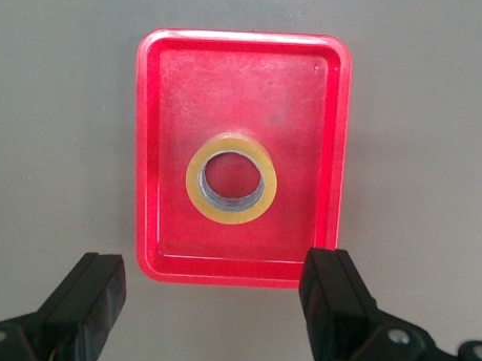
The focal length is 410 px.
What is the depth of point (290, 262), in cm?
56.8
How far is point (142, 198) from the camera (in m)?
0.536
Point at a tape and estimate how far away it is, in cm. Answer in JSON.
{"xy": [231, 213], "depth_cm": 51.4}
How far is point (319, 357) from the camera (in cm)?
15.8
